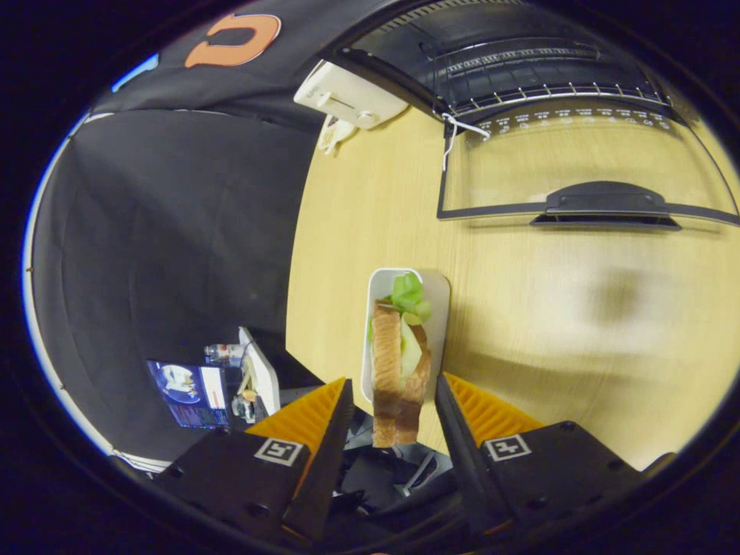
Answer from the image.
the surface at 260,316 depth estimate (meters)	0.953
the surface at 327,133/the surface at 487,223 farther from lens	surface at 327,133
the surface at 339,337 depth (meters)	0.384
